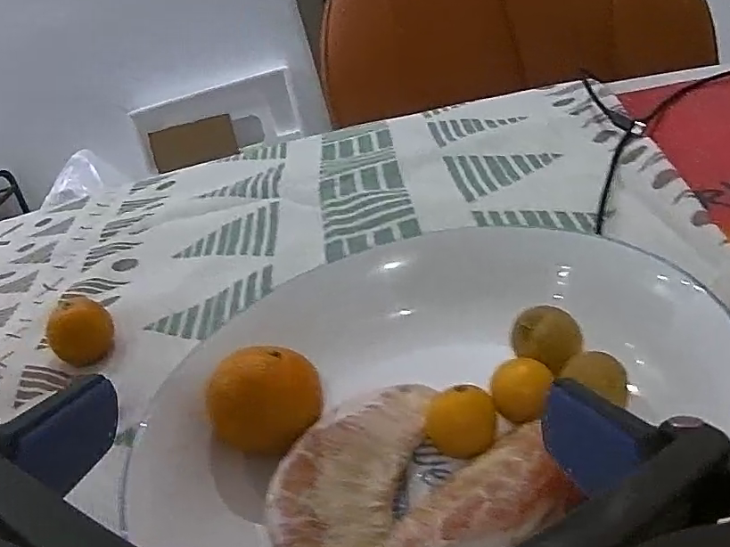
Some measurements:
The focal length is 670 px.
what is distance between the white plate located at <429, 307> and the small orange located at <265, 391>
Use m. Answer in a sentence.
A string stretched from the white plate located at <429, 307> to the small orange located at <265, 391> would measure 0.084 metres.
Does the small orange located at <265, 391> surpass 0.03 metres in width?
yes
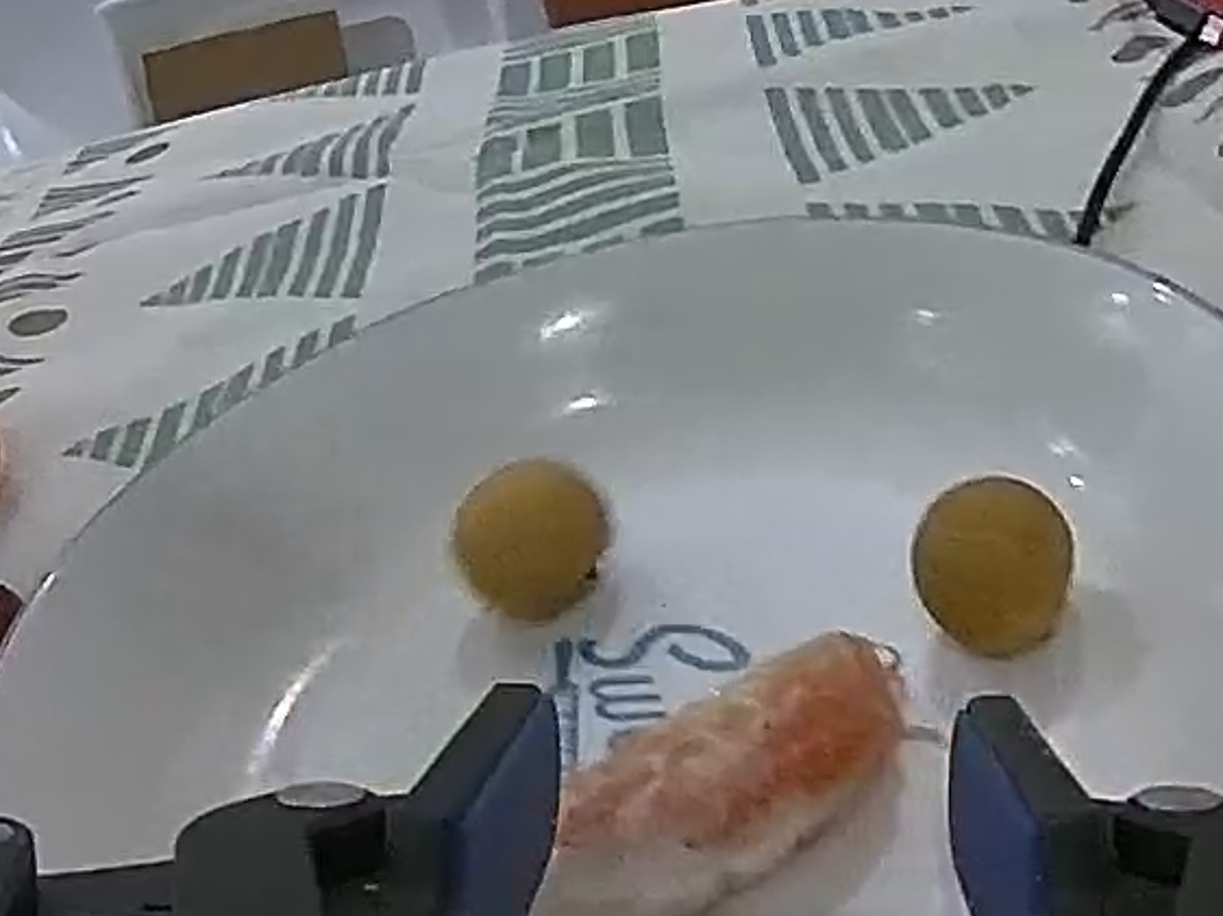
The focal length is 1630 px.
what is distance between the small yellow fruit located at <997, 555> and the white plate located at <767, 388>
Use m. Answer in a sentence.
A string stretched from the small yellow fruit located at <997, 555> to the white plate located at <767, 388> would measure 0.079 metres.
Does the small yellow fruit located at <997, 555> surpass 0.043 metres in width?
no
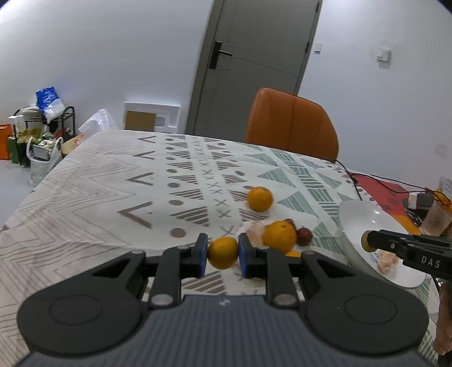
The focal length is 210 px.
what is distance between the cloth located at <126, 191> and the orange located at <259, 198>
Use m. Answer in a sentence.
A string stretched from the cloth located at <126, 191> to the orange located at <259, 198> would measure 0.189 metres.
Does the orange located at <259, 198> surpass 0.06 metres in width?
no
